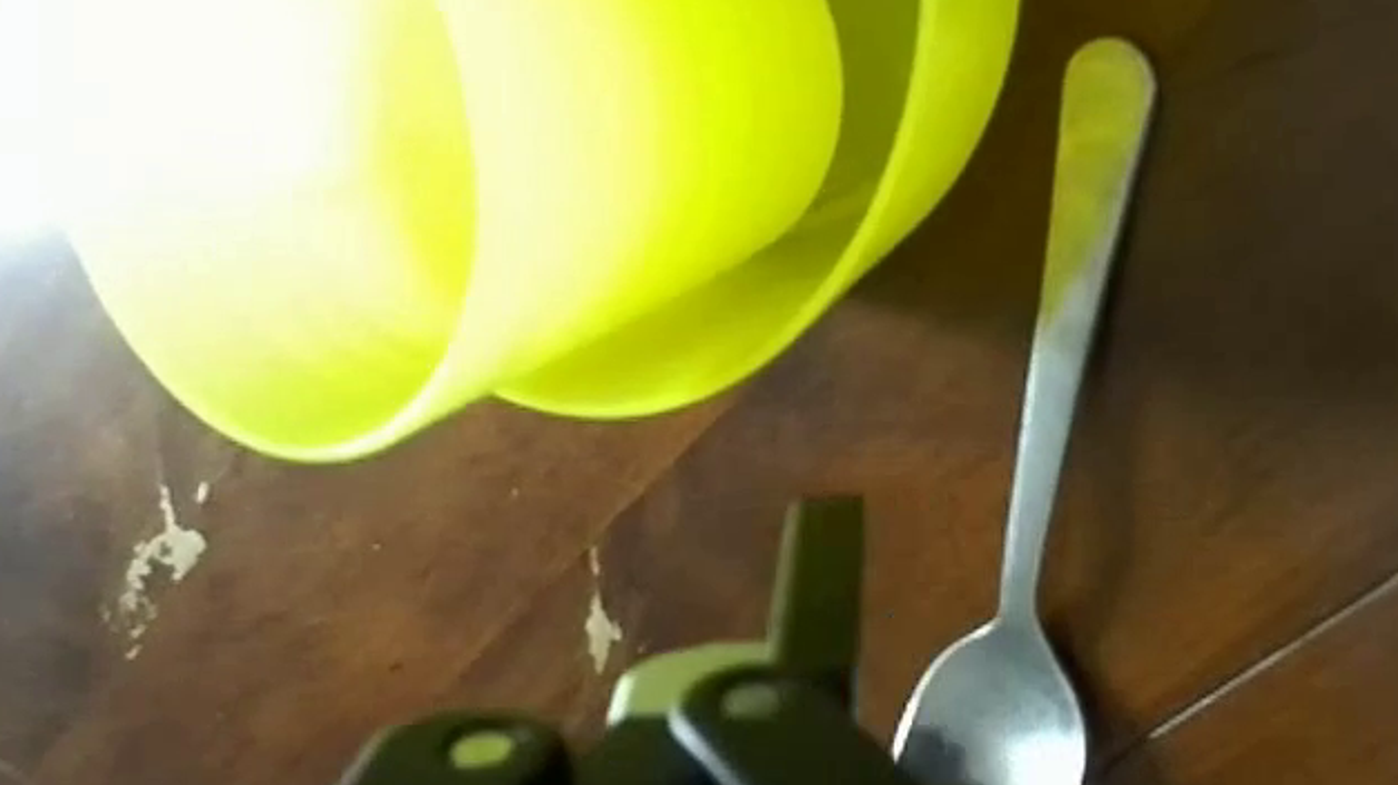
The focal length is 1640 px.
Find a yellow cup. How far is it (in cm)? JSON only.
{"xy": [482, 148], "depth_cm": 16.5}
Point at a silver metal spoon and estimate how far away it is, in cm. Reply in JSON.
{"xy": [988, 734], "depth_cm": 25.6}
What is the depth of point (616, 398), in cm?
21.4
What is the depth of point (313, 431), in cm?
19.6
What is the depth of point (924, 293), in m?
0.248
